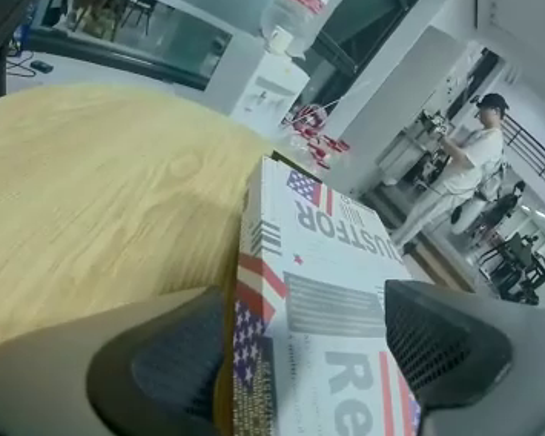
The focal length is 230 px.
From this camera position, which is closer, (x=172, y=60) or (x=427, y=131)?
(x=172, y=60)

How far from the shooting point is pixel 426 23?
128.3 centimetres

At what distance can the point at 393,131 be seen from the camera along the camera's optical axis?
1.711 m

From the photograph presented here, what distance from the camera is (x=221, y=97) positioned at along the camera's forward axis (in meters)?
0.894

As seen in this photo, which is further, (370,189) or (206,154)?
(370,189)

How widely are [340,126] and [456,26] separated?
1.779 metres

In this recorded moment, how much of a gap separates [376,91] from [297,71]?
1.283 metres

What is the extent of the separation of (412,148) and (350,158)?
0.606 meters

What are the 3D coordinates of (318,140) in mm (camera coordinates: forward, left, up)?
(1599, -332, 562)

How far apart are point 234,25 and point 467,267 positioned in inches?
140.75

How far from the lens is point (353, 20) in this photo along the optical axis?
1473 millimetres

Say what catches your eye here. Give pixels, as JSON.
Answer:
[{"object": "flag book", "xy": [335, 295]}]

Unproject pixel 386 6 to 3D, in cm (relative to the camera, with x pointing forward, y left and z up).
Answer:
(134.1, -95.3, 180.0)

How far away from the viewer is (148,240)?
0.186 meters

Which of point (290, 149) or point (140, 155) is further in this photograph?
point (290, 149)

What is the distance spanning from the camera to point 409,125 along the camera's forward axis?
164.6cm

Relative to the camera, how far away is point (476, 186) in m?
1.425

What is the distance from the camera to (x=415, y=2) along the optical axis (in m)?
1.268
